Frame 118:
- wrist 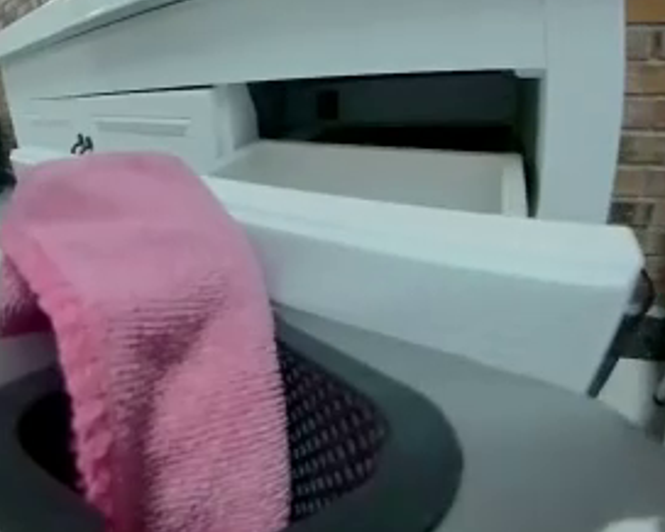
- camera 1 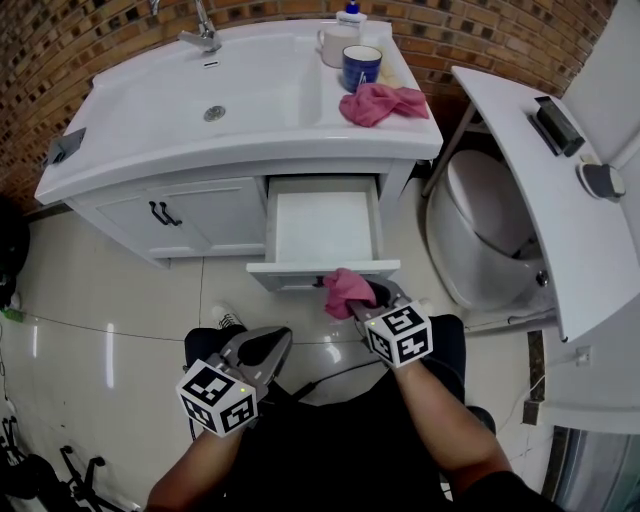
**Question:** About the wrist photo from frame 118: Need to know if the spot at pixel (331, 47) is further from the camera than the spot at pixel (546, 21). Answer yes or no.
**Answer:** Yes.

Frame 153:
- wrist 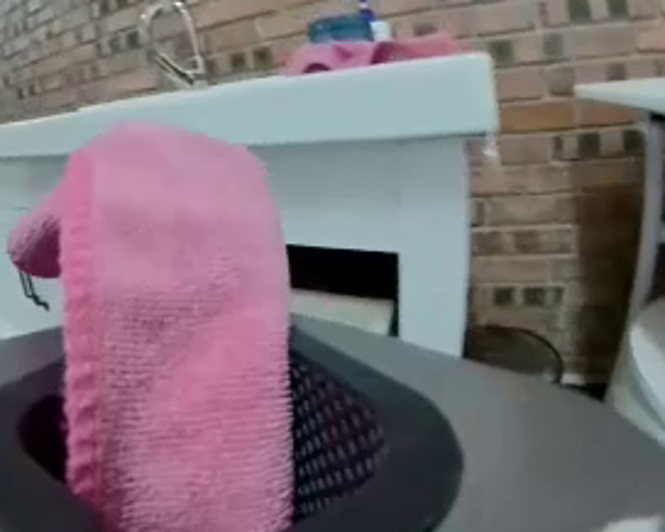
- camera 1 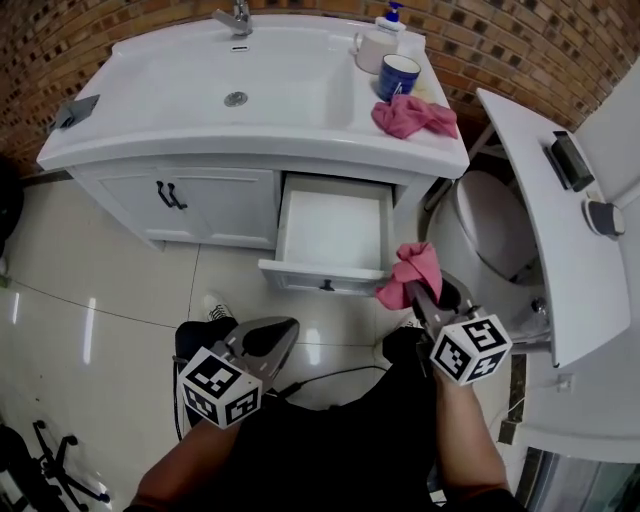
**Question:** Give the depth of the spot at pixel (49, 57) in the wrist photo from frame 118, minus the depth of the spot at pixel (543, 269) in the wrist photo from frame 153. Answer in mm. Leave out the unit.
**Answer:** -368

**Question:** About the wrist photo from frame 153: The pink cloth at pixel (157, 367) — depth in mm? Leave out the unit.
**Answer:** 68

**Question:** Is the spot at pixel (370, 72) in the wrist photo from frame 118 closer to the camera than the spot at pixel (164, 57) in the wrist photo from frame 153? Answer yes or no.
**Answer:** Yes.

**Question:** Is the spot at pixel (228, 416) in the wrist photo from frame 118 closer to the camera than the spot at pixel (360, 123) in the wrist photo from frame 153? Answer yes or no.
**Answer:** Yes.

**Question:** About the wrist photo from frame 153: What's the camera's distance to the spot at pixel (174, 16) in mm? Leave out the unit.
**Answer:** 693

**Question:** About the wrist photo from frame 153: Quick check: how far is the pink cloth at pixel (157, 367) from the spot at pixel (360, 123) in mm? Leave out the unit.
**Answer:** 217

